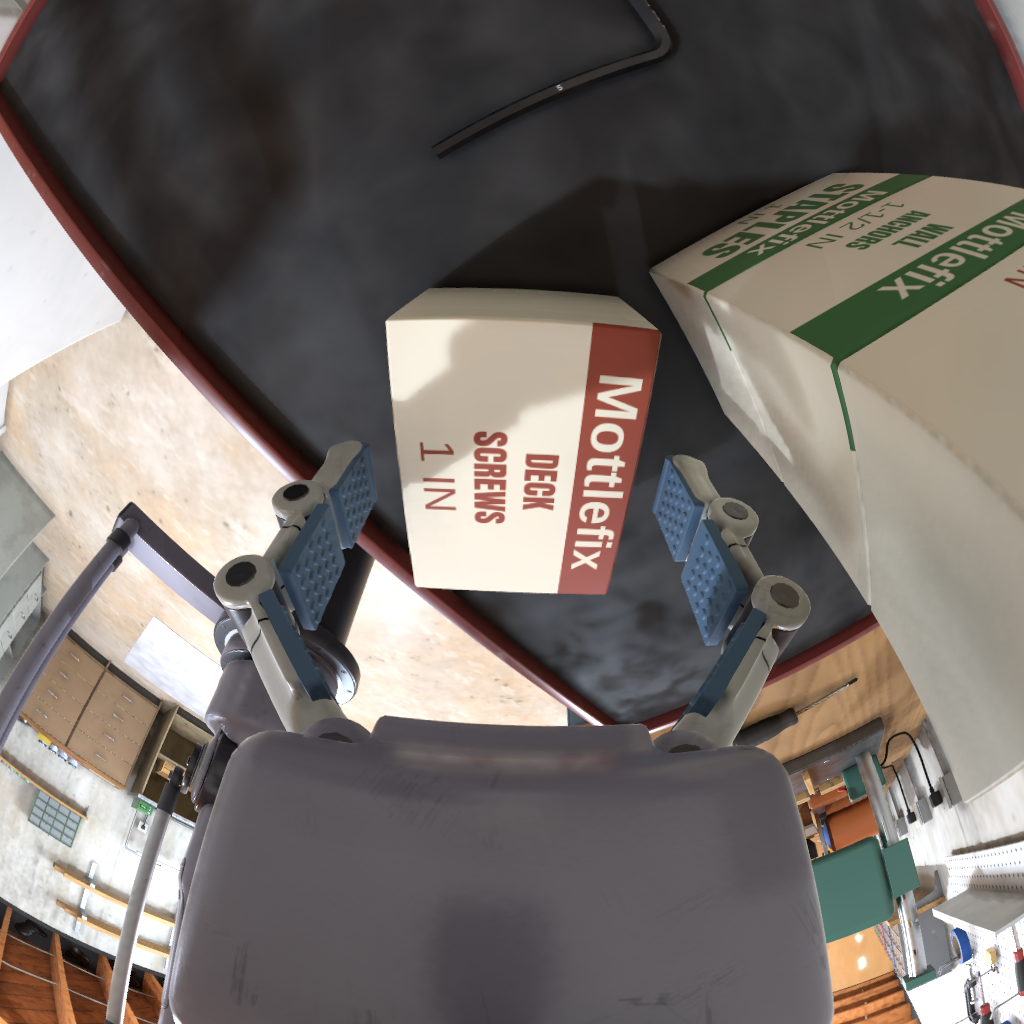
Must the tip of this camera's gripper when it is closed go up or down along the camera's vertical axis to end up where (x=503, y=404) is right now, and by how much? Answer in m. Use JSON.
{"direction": "up", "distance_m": 0.019}

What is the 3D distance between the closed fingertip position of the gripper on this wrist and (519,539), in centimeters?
1.8

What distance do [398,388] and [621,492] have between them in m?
0.071

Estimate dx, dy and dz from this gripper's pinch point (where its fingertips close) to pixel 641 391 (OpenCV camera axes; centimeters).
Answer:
(3.3, -2.3, -2.9)

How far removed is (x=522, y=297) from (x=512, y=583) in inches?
3.78

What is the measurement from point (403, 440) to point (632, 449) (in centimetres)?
6.5

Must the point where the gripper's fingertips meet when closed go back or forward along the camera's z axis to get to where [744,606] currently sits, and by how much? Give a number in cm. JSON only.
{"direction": "back", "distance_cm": 4.5}

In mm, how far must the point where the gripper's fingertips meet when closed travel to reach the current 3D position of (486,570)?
32

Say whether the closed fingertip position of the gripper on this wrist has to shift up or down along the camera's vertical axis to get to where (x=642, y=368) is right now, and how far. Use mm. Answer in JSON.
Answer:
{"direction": "up", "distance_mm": 28}

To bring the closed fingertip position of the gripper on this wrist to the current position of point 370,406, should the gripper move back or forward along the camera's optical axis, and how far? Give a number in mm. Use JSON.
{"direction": "forward", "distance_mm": 33}

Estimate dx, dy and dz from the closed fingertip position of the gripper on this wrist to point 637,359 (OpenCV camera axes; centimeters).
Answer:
(3.1, -3.0, -3.4)

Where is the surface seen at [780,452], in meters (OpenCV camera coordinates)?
(0.077, -0.017, 0.110)

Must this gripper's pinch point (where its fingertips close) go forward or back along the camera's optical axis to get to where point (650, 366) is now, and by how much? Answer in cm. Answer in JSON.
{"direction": "back", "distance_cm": 3.3}

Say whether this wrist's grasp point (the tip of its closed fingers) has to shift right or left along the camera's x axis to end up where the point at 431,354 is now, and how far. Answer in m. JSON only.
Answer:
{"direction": "left", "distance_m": 0.022}

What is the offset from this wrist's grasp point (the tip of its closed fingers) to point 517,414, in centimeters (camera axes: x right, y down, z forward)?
(0.0, -1.7, -2.4)

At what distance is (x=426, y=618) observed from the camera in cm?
172.6

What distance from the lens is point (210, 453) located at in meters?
1.277

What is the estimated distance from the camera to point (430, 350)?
0.347 feet

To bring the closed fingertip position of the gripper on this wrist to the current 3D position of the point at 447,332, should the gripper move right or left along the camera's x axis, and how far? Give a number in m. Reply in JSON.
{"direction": "left", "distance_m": 0.017}

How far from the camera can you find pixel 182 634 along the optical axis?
1964 millimetres
